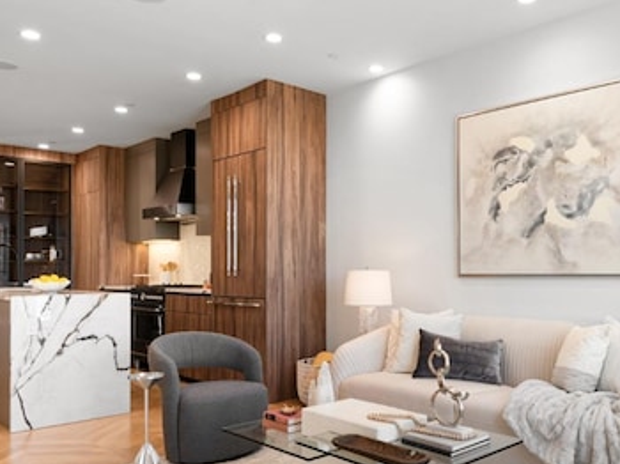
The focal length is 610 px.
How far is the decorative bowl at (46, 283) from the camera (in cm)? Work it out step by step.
Edge pixels: (27, 282), (70, 282)
True size ≈ 35.7 cm
Size in pixels = 70 − 27 = 43 px
Depth = focal length × true size / size in pixels = 610 × 35.7 / 43 = 506.4 cm
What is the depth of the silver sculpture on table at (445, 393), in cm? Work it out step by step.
Edge pixels: (440, 340), (447, 427)
True size ≈ 38.4 cm
Size in pixels = √((447 − 440)² + (427 − 340)²) = 87 px
Depth = focal length × true size / size in pixels = 610 × 38.4 / 87 = 269.2 cm
